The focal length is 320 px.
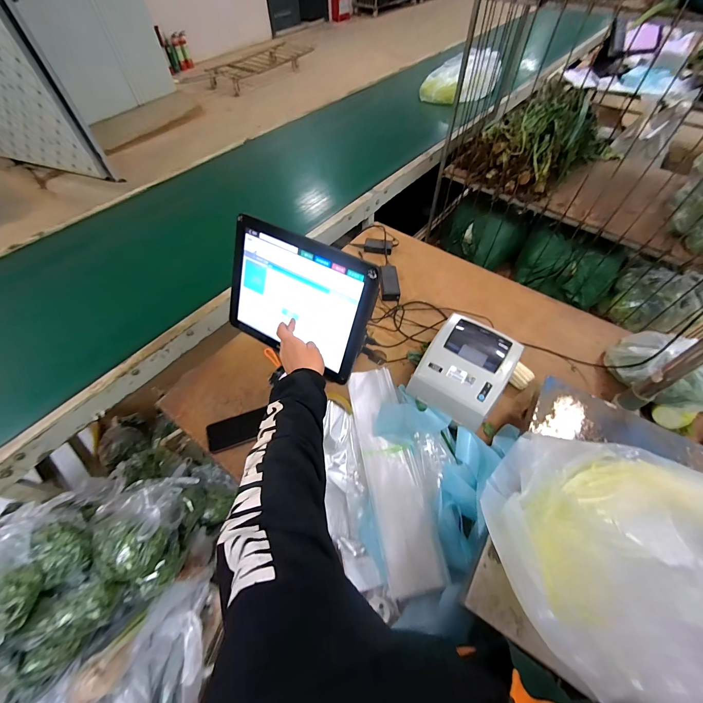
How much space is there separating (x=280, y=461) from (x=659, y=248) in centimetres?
163.2

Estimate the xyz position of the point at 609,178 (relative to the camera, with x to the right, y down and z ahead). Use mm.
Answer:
(977, -656, 1218)

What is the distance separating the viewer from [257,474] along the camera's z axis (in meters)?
0.411

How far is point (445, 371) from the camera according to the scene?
698 millimetres

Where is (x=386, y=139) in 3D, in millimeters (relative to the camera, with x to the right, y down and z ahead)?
(231, -1413, 2146)

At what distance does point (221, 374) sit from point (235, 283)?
25.7cm

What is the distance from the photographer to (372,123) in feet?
6.890

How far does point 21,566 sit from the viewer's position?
0.681 metres

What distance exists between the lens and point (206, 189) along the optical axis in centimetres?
167.1

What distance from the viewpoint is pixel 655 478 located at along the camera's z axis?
0.523 meters

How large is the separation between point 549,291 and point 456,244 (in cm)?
54.7

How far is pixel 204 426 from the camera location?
2.556ft

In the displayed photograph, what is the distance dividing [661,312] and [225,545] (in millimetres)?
1894

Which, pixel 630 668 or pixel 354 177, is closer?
pixel 630 668

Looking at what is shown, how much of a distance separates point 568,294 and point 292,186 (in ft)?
5.675

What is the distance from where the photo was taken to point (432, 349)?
72.3cm

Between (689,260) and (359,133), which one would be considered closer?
(689,260)

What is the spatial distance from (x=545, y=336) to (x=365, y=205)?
843mm

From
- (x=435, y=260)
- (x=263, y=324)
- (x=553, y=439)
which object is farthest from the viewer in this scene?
(x=435, y=260)

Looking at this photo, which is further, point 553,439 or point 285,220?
point 285,220

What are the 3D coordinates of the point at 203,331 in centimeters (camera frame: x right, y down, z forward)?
(-45.9, -6.1, 100.0)

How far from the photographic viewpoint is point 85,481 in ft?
3.196

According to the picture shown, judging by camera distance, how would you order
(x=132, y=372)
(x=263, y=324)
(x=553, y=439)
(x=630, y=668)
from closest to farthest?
(x=630, y=668)
(x=553, y=439)
(x=263, y=324)
(x=132, y=372)
